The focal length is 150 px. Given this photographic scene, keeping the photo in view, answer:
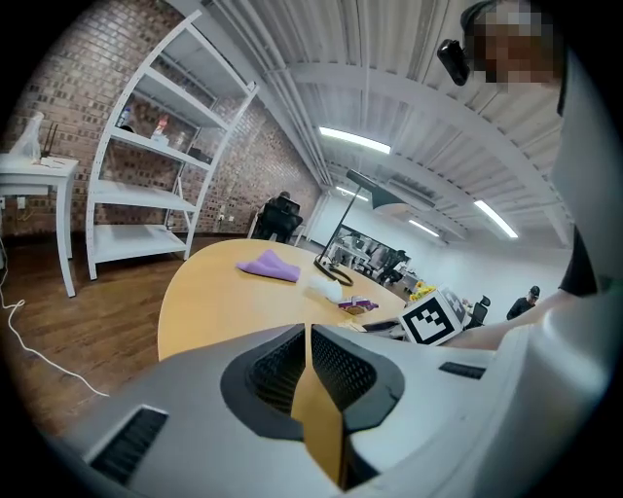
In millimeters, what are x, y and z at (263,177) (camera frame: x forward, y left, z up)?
(2897, 1054, 1520)

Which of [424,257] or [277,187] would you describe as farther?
[424,257]

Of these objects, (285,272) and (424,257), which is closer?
(285,272)

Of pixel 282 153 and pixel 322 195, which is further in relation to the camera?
pixel 322 195

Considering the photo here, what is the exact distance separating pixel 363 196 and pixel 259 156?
163.58 inches

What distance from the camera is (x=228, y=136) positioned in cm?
115.2

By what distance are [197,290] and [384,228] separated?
19.932 ft

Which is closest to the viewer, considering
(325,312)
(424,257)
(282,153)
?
(325,312)

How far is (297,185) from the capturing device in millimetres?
4470

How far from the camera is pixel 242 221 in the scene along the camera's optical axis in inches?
116.10

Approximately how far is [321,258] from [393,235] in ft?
18.180

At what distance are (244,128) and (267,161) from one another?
0.908m

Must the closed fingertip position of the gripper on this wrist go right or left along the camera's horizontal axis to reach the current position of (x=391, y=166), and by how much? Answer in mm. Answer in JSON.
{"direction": "right", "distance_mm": 1728}

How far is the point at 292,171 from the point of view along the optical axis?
382.5 centimetres

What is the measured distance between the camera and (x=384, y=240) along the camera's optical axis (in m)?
5.430

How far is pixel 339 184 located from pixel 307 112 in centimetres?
304.8

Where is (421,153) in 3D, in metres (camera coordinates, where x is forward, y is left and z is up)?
(2.194, -2.095, 1.851)

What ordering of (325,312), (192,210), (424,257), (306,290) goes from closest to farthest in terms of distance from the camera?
(325,312), (306,290), (192,210), (424,257)

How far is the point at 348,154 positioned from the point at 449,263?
5.042 metres

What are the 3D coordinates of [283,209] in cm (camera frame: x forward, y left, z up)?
(181.5, 36.7, 49.5)

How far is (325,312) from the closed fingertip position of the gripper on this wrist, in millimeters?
275

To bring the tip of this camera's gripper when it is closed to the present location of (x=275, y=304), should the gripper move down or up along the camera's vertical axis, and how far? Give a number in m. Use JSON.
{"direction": "down", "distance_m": 0.068}

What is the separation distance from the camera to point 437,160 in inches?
83.37

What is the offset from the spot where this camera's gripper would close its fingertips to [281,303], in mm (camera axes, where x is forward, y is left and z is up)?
(208, 78, -70)

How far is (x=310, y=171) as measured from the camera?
4771mm

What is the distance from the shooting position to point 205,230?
2168mm

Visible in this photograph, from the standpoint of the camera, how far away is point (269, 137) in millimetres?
2434
